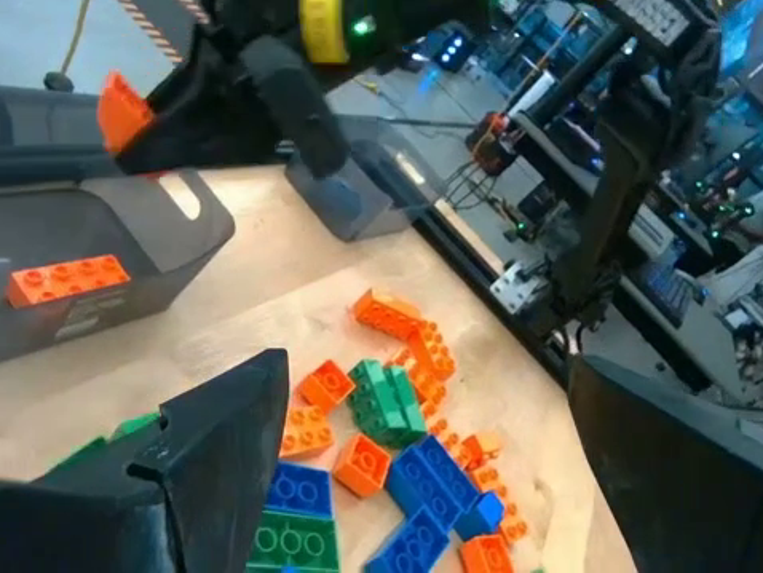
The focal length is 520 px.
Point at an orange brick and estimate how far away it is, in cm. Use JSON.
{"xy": [364, 460], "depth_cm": 38.9}
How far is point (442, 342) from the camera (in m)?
0.61
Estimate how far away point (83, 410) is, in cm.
29.9
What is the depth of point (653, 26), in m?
0.38
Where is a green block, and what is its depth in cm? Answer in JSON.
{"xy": [297, 540], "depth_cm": 30.9}
